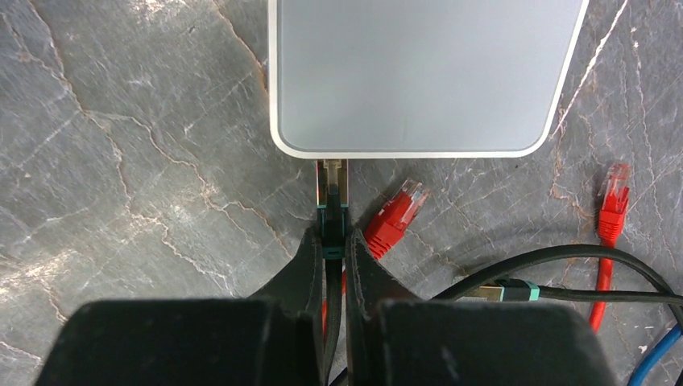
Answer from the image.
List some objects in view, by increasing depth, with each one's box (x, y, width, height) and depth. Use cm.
1. silver electronic device: [268, 0, 320, 159], 11.2 cm
2. red ethernet cable: [322, 179, 107, 152], 15.1 cm
3. red ethernet cable: [589, 163, 41, 169], 17.2 cm

